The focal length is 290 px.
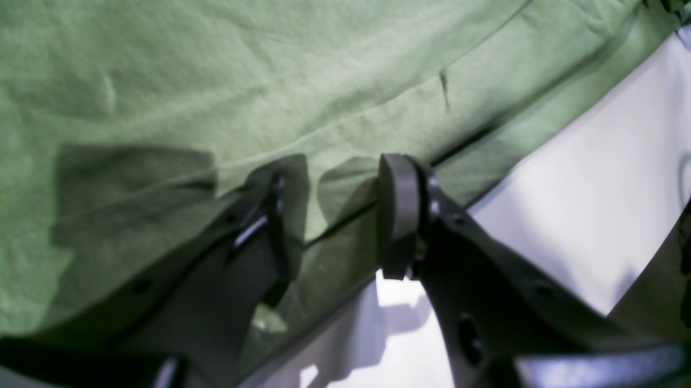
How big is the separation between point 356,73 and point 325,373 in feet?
0.434

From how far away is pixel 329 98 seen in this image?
139 millimetres

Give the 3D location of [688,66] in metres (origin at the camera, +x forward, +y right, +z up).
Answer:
(0.203, 0.242, 0.094)

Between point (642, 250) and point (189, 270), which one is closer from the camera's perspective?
point (189, 270)

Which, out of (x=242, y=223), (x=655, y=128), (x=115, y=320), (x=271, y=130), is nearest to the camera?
(x=115, y=320)

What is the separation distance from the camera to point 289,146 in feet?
0.434

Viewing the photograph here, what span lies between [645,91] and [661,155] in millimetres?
43

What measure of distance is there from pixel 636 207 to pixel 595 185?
36 millimetres

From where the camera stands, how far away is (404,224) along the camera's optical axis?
3.40 inches

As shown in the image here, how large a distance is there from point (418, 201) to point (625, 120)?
0.180m

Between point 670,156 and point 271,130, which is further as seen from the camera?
point 670,156

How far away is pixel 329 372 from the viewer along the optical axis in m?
0.111

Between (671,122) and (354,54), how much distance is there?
0.719ft

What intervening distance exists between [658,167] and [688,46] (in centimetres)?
10.2

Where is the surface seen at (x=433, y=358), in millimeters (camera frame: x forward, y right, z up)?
(126, 35, -69)

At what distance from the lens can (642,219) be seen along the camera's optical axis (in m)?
0.175

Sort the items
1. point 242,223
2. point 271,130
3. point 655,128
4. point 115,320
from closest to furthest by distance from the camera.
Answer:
point 115,320, point 242,223, point 271,130, point 655,128

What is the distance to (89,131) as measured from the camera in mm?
104

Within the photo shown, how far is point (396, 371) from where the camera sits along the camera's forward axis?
12.2 centimetres

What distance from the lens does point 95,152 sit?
104 mm

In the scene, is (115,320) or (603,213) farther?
(603,213)

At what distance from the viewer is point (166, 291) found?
58mm

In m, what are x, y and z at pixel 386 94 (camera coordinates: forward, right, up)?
(0.152, 0.018, 0.053)
